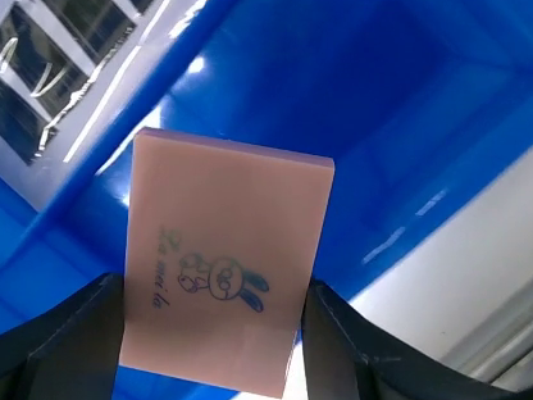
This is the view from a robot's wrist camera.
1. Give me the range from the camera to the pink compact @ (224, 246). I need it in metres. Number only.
0.133
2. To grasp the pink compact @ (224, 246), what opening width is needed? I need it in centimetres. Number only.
4.9
